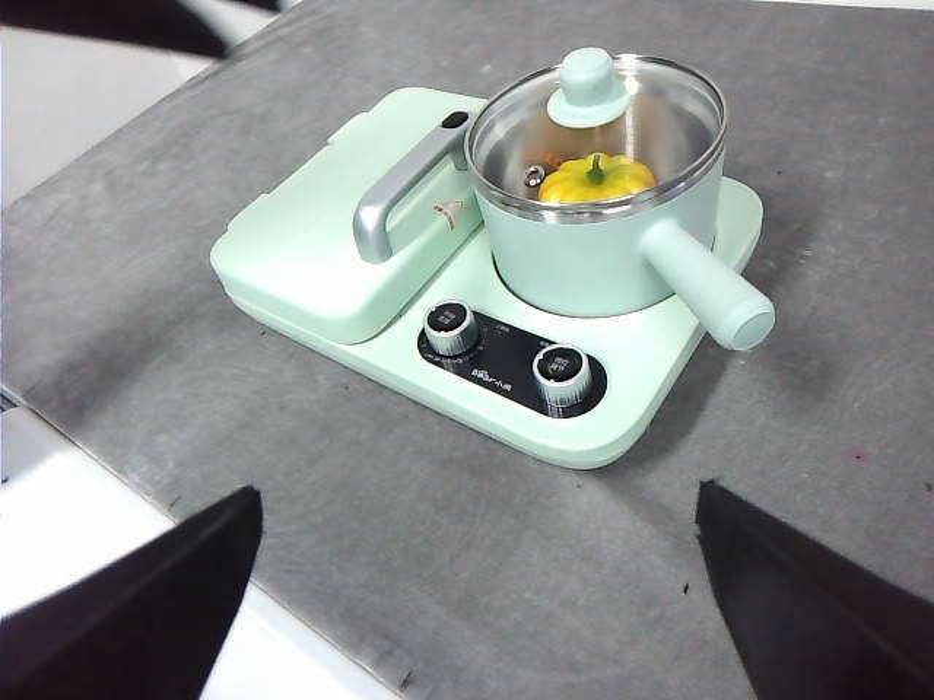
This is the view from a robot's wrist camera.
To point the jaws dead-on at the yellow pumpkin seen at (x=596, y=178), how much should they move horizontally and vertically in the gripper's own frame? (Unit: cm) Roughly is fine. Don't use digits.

Right by eight centimetres and up by two centimetres

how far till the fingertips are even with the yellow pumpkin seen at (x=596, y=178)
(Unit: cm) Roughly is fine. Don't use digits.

Thirty-three centimetres

